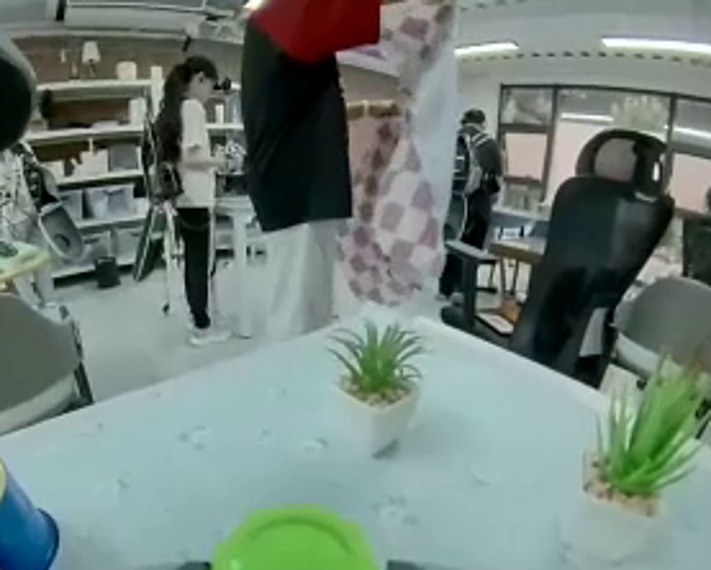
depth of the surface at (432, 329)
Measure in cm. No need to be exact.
49cm
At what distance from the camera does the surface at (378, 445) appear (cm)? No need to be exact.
25cm
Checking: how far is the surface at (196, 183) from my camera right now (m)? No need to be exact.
1.83m
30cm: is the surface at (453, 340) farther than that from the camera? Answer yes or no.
yes
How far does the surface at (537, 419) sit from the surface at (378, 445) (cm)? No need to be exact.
16cm
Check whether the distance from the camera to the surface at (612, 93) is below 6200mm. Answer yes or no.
yes
